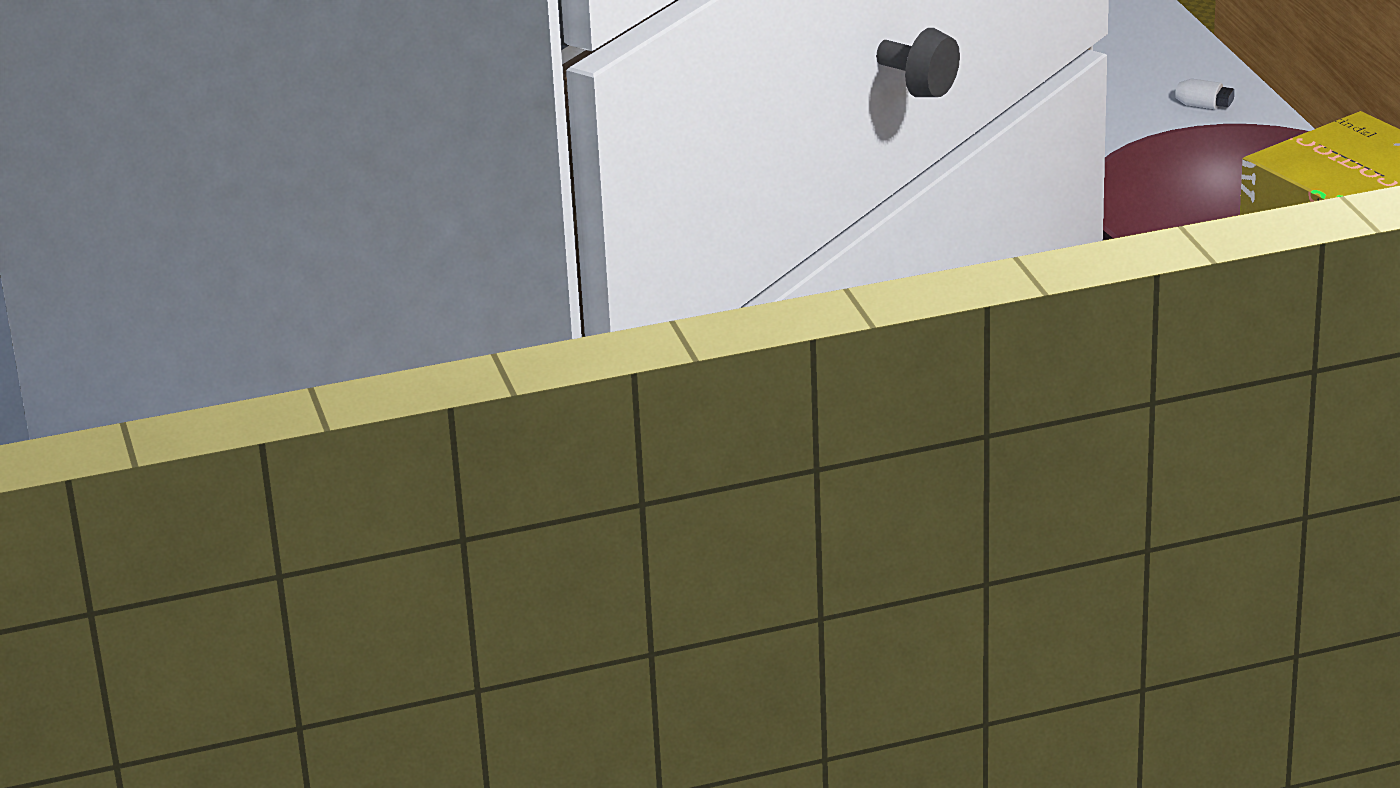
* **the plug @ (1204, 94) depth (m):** 1.68
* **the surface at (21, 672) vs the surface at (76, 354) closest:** surface at (21, 672)
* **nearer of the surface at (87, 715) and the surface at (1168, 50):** surface at (87, 715)
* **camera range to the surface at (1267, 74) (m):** 2.30
